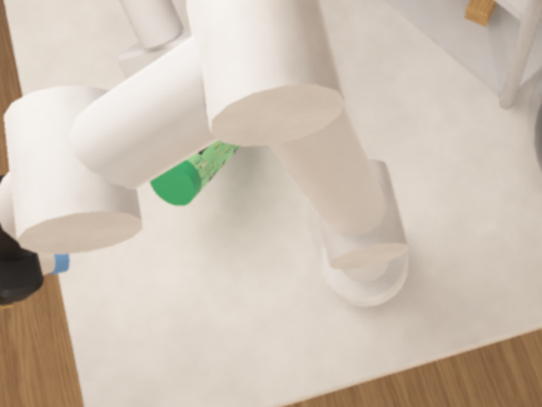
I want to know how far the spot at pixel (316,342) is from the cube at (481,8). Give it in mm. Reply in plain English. 428 mm
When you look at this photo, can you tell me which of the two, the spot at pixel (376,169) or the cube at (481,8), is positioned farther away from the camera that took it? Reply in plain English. The cube at (481,8) is the farther one.
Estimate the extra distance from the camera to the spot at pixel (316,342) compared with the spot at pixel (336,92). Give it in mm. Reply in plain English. Roughly 515 mm farther from the camera.
